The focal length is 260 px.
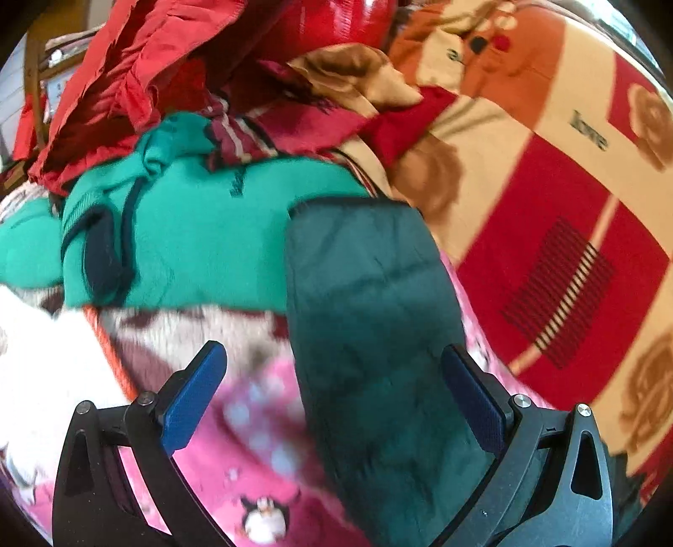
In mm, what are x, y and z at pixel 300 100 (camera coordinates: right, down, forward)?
(-30, -160, 197)

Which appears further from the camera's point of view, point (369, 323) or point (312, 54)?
point (312, 54)

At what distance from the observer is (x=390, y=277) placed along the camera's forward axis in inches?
5.89

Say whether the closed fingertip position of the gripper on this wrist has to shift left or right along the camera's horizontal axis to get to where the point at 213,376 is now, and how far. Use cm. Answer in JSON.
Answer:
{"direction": "left", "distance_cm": 5.0}

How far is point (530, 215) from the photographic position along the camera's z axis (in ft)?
0.69

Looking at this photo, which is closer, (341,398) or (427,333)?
(341,398)

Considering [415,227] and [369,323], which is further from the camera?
[415,227]

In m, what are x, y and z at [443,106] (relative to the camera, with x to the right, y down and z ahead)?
(0.123, -0.189, 0.225)

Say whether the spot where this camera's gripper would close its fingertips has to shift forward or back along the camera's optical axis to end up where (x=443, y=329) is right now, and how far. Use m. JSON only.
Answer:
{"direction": "forward", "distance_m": 0.025}

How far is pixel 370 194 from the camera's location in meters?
0.21

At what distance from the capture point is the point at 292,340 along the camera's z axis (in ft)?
0.42

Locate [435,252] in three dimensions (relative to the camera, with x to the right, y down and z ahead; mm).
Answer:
(75, -17, 179)

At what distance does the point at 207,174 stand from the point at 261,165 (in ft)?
0.13

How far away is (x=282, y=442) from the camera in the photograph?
4.65 inches

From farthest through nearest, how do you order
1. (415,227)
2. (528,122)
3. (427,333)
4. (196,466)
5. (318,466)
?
(528,122) → (415,227) → (427,333) → (318,466) → (196,466)

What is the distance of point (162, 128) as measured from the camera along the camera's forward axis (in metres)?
0.15

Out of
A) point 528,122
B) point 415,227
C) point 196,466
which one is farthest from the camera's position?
point 528,122

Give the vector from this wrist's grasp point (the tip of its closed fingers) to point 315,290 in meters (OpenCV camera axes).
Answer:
(-0.009, -0.027, 0.001)

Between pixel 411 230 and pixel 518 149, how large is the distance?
191mm

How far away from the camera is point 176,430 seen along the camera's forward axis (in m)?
0.06

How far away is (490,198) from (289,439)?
0.907ft

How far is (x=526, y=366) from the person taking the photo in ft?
0.70

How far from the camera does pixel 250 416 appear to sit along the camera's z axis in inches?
4.66

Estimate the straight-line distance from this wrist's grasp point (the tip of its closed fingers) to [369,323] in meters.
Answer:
0.02

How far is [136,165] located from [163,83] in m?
0.09

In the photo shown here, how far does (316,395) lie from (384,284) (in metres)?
0.07

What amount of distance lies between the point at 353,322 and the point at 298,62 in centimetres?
22.8
